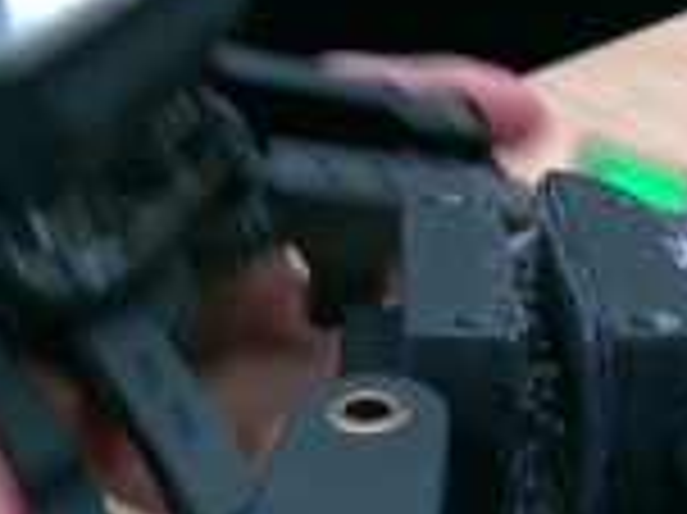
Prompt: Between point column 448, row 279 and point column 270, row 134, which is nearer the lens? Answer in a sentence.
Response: Between point column 270, row 134 and point column 448, row 279, the one more in the foreground is point column 448, row 279.

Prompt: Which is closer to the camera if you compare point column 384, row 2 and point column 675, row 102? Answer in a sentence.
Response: Of the two, point column 384, row 2 and point column 675, row 102, the one nearest the camera is point column 675, row 102.

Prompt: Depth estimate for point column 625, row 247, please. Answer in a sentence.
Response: The image puts point column 625, row 247 at a depth of 8.5 centimetres.

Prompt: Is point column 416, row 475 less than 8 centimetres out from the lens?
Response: Yes.

